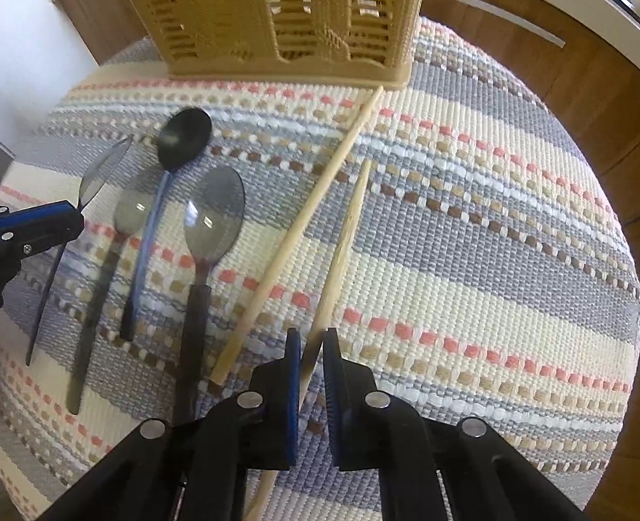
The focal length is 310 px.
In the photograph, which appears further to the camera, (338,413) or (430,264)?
(430,264)

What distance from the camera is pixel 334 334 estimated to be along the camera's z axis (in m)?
0.11

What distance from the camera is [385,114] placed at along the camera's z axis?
0.17 meters

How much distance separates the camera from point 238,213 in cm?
15.7

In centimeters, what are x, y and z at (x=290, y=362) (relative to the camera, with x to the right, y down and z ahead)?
(-0.9, 3.3, 9.7)

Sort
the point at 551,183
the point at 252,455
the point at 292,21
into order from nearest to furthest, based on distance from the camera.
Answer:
the point at 252,455 < the point at 292,21 < the point at 551,183

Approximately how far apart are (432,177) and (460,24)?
26.7 cm

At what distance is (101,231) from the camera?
0.16 metres

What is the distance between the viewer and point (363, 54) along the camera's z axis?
0.520 ft

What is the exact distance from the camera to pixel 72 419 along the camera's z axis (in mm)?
129

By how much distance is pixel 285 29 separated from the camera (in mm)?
143

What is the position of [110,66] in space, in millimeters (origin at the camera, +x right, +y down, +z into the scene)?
(-205, -193, 211)

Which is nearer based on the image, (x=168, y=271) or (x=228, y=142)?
(x=168, y=271)

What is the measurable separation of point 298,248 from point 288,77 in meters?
0.12

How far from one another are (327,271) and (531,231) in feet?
0.40

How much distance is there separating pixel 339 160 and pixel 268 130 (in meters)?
0.05

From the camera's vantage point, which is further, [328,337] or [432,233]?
[432,233]

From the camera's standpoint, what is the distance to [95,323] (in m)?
0.15

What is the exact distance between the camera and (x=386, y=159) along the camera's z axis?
0.17 meters

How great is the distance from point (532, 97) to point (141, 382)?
1.079 feet

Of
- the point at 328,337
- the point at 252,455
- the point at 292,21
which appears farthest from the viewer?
the point at 292,21

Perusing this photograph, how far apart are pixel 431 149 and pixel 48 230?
214mm

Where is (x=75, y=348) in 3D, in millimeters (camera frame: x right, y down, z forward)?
(-149, 53, 142)
